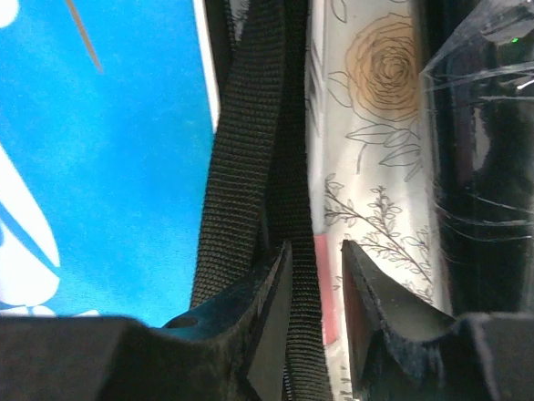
Query: In normalised coordinates running from -1 at the right edge to +1 at the left edge, is the blue cover at column 71, row 123's horizontal coordinate negative or positive? Format: JSON
Result: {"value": "positive"}
Query: Is more or less of the blue cover at column 71, row 123 found on the photo's left half than on its right half? Format: JSON
Result: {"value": "more"}
